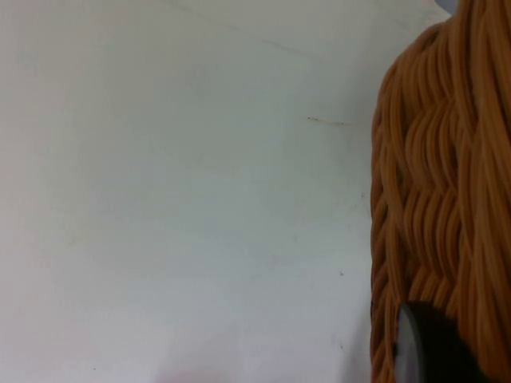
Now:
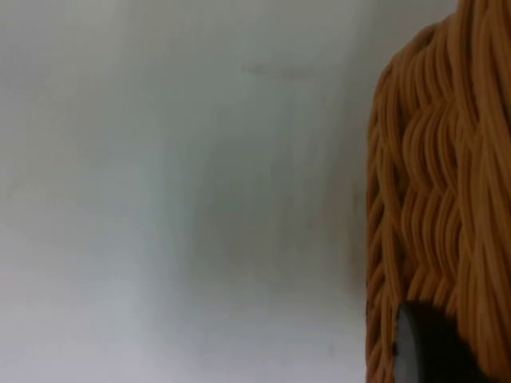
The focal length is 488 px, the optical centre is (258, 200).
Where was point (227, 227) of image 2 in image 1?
[292, 202]
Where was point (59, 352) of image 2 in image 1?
[206, 247]
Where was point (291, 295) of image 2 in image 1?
[322, 247]
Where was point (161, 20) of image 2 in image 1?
[272, 92]
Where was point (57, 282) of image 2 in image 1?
[210, 212]
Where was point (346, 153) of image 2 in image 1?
[360, 174]
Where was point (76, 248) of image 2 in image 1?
[220, 197]
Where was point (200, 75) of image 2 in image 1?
[287, 121]
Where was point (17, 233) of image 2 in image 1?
[196, 185]
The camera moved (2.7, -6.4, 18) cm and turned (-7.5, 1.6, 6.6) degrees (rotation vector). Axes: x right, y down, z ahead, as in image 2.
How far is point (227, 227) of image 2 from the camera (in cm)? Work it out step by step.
Match in image 1: (292, 202)
Lens distortion: small
Corrected for the turn = (292, 202) rotated by (7.5, -1.6, -6.6) degrees = (275, 135)
Disparity in y = 135 - 227 = -92 px
Pixels from centre = 135 - 200 = -65 px
Depth = (focal length * move down - pixels from centre * move ahead) / disparity = (488 * (-6.4) - (-65) * 18) / (-92) = (-3123.2 - (-1170)) / (-92) = -1953.2 / (-92) = 21.2 cm
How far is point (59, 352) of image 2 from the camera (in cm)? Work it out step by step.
Match in image 1: (206, 247)
Lens distortion: small
Corrected for the turn = (206, 247) rotated by (7.5, -1.6, -6.6) degrees = (195, 190)
Disparity in y = 190 - 352 = -162 px
Pixels from centre = 190 - 200 = -10 px
Depth = (focal length * move down - pixels from centre * move ahead) / disparity = (488 * (-6.4) - (-10) * 18) / (-162) = (-3123.2 - (-180)) / (-162) = -2943.2 / (-162) = 18.2 cm
